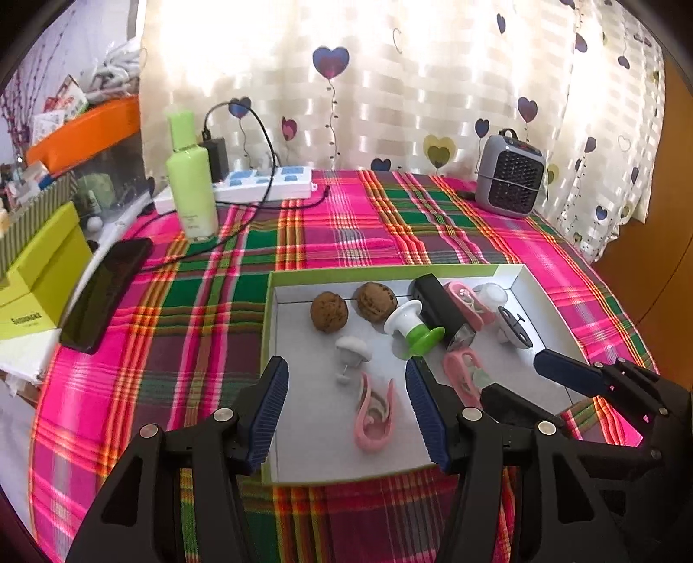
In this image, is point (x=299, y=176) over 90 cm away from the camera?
no

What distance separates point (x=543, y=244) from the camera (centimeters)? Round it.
33 cm

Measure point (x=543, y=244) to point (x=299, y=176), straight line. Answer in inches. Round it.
15 in

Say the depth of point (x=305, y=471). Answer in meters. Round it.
0.13 m

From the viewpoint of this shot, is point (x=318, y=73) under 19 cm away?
no

